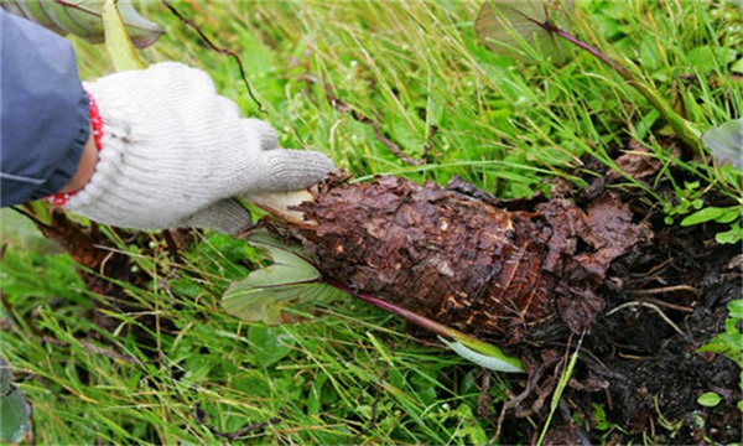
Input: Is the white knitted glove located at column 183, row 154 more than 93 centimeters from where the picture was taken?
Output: No.
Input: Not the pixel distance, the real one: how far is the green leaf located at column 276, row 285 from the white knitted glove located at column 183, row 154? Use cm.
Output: 11.9 centimeters.
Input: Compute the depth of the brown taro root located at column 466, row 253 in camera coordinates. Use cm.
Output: 76.3 centimeters.
